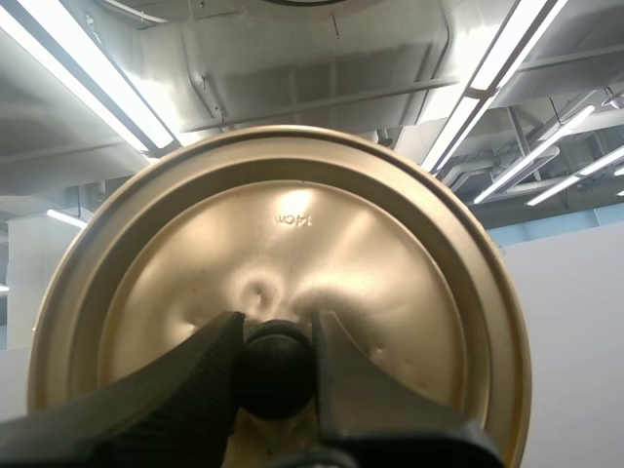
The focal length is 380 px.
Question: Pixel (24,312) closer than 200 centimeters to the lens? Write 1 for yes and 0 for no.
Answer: 0

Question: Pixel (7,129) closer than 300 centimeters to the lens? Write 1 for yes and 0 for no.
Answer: 1

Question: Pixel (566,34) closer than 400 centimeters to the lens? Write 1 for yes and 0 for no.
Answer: 1

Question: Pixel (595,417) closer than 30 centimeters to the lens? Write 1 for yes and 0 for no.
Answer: 0

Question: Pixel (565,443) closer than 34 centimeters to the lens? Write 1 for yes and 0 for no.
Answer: 0

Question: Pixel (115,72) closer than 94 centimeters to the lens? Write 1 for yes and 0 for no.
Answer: 0

